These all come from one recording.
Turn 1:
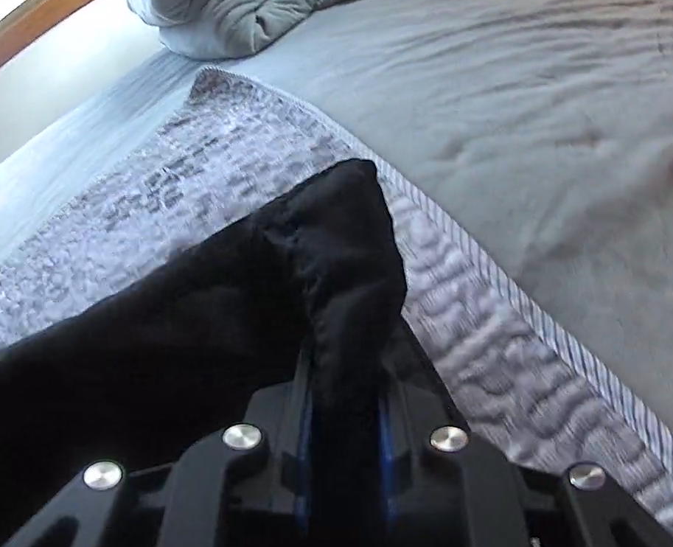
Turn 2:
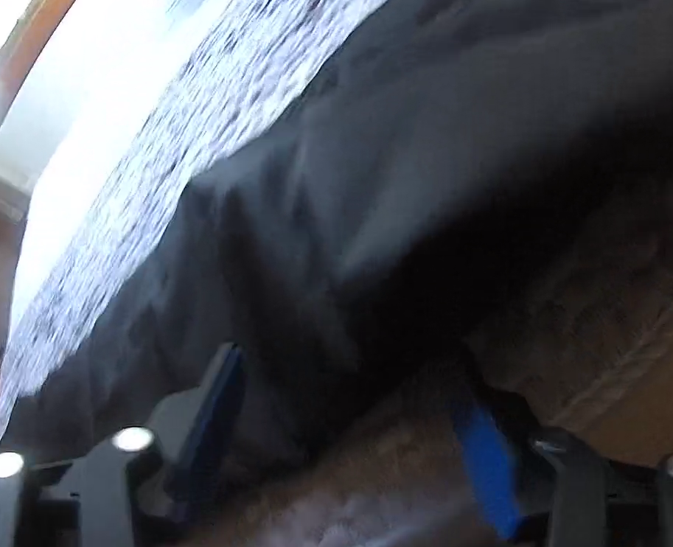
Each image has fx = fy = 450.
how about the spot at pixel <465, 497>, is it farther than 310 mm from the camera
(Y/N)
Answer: N
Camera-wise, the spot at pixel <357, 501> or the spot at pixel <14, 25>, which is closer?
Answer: the spot at pixel <357, 501>
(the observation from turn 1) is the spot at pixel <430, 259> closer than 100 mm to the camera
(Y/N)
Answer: N
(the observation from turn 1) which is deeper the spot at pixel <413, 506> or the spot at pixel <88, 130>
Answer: the spot at pixel <88, 130>
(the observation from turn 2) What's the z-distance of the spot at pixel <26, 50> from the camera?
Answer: around 1603 mm
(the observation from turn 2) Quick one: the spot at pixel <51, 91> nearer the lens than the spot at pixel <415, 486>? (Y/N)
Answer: N
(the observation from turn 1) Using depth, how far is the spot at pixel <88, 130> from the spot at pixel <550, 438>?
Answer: around 1183 mm
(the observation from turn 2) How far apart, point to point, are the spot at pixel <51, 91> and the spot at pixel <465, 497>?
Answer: around 2354 mm
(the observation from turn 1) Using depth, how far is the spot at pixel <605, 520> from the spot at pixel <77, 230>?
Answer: around 637 mm
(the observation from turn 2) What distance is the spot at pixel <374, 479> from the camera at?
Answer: around 167 mm
